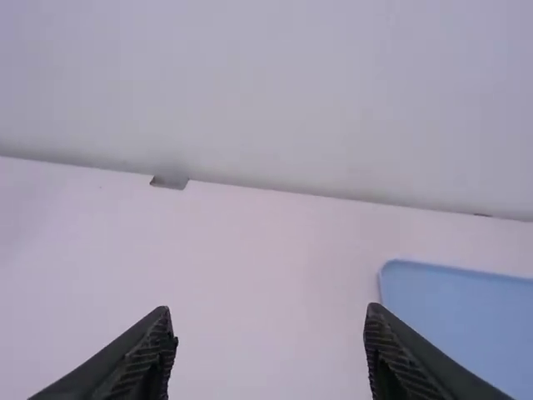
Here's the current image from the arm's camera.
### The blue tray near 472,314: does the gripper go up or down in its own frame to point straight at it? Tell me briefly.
It's down.

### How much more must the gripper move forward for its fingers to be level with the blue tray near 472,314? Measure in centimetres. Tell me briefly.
Still 24.6cm.

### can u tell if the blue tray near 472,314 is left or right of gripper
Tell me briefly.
Right, that's it.

